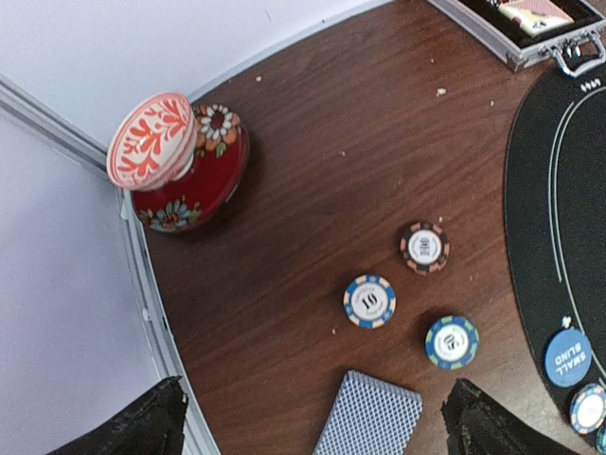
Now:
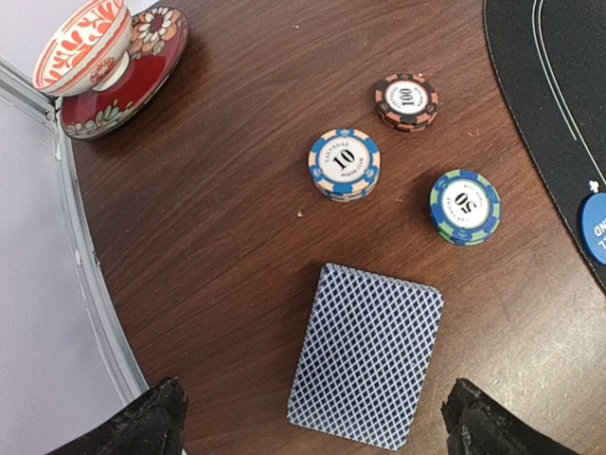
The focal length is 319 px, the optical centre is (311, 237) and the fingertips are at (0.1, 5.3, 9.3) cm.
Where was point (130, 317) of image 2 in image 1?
[199, 381]
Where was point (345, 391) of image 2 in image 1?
[350, 454]
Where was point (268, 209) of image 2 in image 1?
[311, 324]
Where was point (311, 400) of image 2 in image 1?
[328, 454]
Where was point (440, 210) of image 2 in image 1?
[432, 347]
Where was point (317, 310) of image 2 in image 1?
[339, 402]
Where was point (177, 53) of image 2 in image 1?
[239, 166]
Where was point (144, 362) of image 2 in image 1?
[209, 416]
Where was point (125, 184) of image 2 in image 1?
[196, 278]
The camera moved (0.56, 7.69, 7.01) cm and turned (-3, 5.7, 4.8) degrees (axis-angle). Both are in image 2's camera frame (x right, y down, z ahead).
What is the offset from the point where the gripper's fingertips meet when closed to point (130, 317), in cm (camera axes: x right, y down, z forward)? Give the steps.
Same point in image 1: (199, 381)
Lens distortion: too large to triangulate
Depth by eye ≈ 19.6 cm
Right of the camera ≈ -12.8 cm
Down from the camera ≈ 5.6 cm
From the fingertips = (right, down, depth) - fingertips = (-12.8, 5.6, 19.6) - (0.1, 5.3, 9.3) = (-12.9, 0.3, 10.3) cm
Is that point where the fingertips would close? no
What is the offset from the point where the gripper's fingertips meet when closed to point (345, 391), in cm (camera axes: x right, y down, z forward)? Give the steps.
Same point in image 1: (350, 454)
Lens distortion: too large to triangulate
Depth by eye ≈ 14.8 cm
Right of the camera ≈ 1.7 cm
Down from the camera ≈ 7.8 cm
From the fingertips = (right, down, depth) - fingertips = (1.7, 7.8, 14.8) - (0.1, 5.3, 9.3) = (1.6, 2.5, 5.5) cm
Is that point where the fingertips would close? no
